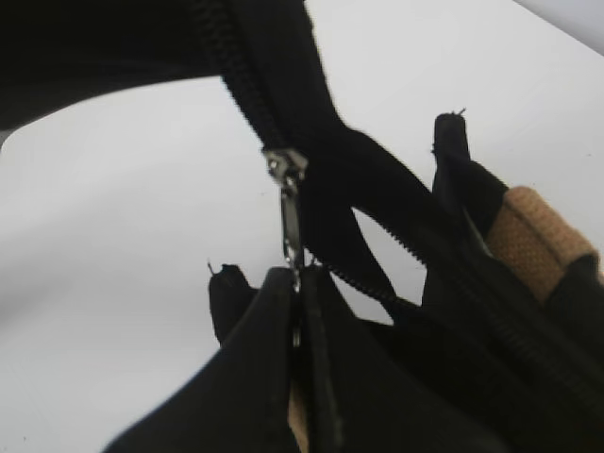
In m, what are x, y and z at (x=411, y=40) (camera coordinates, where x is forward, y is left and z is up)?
(0.432, -0.100, 0.157)

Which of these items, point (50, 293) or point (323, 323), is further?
point (50, 293)

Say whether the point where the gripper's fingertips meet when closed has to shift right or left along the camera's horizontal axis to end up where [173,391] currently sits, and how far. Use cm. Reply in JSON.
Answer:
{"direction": "left", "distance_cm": 8.3}

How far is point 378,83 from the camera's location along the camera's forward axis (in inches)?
16.22

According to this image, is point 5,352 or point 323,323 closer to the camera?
point 323,323

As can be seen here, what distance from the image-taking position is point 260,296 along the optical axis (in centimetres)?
10.0

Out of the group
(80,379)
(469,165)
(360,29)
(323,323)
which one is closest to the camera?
(323,323)

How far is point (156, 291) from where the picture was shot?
1.130 feet

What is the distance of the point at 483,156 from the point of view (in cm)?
34.4

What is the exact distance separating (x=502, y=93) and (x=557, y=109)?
0.136ft

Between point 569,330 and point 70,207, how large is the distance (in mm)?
414

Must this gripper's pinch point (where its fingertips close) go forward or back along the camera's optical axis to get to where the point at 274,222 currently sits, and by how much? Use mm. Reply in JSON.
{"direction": "forward", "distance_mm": 228}

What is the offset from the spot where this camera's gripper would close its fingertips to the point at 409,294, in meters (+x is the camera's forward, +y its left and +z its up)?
(0.161, -0.065, -0.026)

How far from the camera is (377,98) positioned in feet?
1.32

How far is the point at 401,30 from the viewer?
0.44 meters

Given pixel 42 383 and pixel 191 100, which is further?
pixel 191 100

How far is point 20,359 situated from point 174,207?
0.16 meters

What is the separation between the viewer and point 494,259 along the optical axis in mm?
125

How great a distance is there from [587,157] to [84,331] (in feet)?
1.24

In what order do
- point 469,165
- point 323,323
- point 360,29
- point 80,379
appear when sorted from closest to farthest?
1. point 323,323
2. point 469,165
3. point 80,379
4. point 360,29

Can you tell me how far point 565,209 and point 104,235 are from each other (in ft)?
1.15

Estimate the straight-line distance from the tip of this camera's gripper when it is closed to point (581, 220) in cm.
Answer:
25.4

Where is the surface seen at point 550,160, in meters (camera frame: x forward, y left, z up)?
(0.328, -0.173, 0.034)

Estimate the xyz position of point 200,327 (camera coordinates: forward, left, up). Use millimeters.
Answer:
(317, 71, -81)

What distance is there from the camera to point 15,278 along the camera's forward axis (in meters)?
0.39

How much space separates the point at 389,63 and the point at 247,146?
150mm

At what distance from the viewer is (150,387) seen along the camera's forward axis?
0.30 meters
